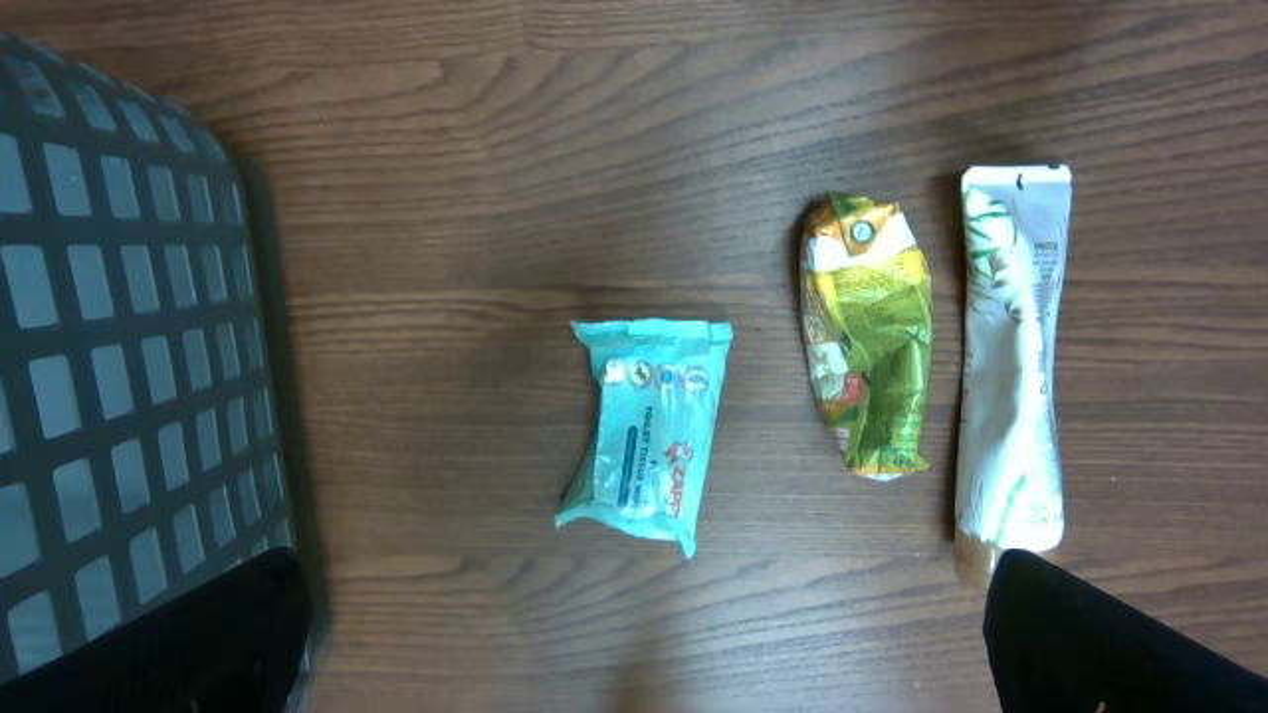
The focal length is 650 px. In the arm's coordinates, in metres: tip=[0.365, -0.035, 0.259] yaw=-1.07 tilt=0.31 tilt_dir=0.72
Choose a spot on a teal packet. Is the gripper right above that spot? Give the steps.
Teal packet: pixel (658, 357)
Where the gripper would land: (667, 351)
Gap right in the picture ≈ -0.004 m
Gap up in the picture ≈ -0.003 m
Picture right, in the arm's axes = (cos(yaw), sin(yaw)) = (cos(-1.07), sin(-1.07)) = (0.480, -0.877)
Picture up, in the arm's axes = (-sin(yaw), cos(yaw)) = (0.877, 0.480)
Move = gap right × picture right + gap up × picture up = -0.004 × (0.480, -0.877) + (-0.003) × (0.877, 0.480) = (-0.005, 0.002) m
Target = tip + move = (0.365, -0.035) + (-0.005, 0.002) = (0.360, -0.033) m
Distance to move = √((-0.005)² + 0.002²) = 0.005 m
Lined up (within 0.02 m)? 0.005 < 0.02, so yes
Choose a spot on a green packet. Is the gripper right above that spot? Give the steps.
Green packet: pixel (864, 270)
Where the gripper would land: (667, 351)
Gap right in the picture ≈ 0.090 m
Gap up in the picture ≈ 0.044 m
Picture right, in the arm's axes = (cos(yaw), sin(yaw)) = (cos(-1.07), sin(-1.07)) = (0.480, -0.877)
Picture up, in the arm's axes = (-sin(yaw), cos(yaw)) = (0.877, 0.480)
Move = gap right × picture right + gap up × picture up = 0.090 × (0.480, -0.877) + 0.044 × (0.877, 0.480) = (0.082, -0.058) m
Target = tip + move = (0.365, -0.035) + (0.082, -0.058) = (0.447, -0.093) m
Distance to move = √(0.082² + (-0.058)²) = 0.100 m
Lined up (within 0.02 m)? 0.100 ≥ 0.02, so no
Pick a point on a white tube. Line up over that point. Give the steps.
White tube: pixel (1011, 513)
Where the gripper would land: (667, 351)
Gap right in the picture ≈ 0.169 m
Gap up in the picture ≈ -0.072 m
Picture right, in the arm's axes = (cos(yaw), sin(yaw)) = (cos(-1.07), sin(-1.07)) = (0.480, -0.877)
Picture up, in the arm's axes = (-sin(yaw), cos(yaw)) = (0.877, 0.480)
Move = gap right × picture right + gap up × picture up = 0.169 × (0.480, -0.877) + (-0.072) × (0.877, 0.480) = (0.018, -0.183) m
Target = tip + move = (0.365, -0.035) + (0.018, -0.183) = (0.383, -0.218) m
Distance to move = √(0.018² + (-0.183)²) = 0.184 m
Lined up to begin with (within 0.02 m)? 0.184 ≥ 0.02, so no
